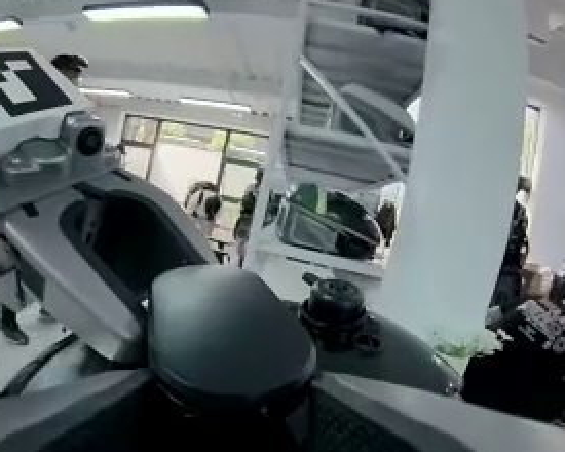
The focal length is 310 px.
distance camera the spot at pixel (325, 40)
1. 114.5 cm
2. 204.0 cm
1
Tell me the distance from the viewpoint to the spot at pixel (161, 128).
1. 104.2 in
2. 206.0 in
2
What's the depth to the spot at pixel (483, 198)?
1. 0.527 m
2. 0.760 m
2
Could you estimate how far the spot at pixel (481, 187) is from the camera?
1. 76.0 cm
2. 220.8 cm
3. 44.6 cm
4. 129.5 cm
1
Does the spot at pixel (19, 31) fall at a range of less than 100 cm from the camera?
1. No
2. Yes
1
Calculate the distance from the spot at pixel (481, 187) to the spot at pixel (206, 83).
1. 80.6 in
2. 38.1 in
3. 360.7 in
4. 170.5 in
4
